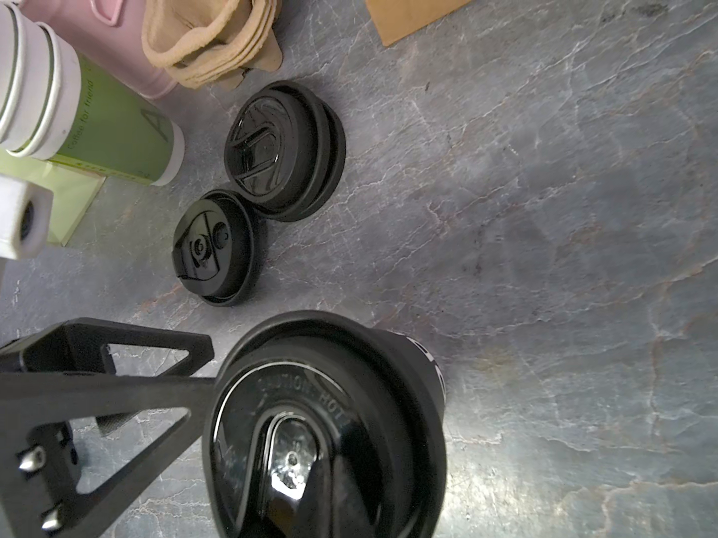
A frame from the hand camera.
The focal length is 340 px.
Query: Sweeping a vertical line from the image's left edge toward its right, would it reach the pink cup before the black lid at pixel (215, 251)?
Result: Yes
Query: Would taping a card over the left half of the image leave the black lid mostly uncovered?
Result: No
Query: For someone looking through this camera's viewfinder, is the pink cup on their right or left?
Result: Left
